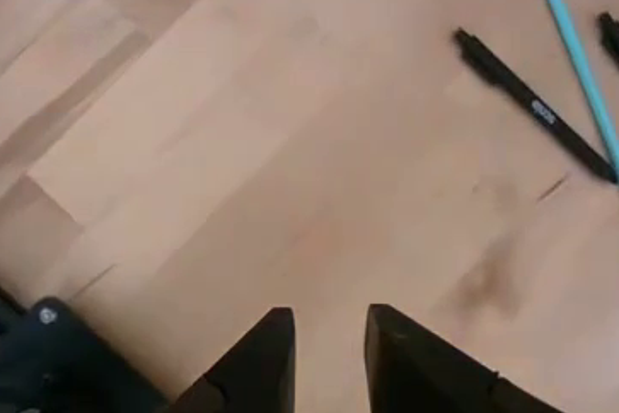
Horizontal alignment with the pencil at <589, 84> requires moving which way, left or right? right
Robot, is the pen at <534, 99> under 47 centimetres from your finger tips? Yep.
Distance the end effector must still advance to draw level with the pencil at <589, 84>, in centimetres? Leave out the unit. 26.1
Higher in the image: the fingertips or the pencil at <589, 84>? The pencil at <589, 84>.
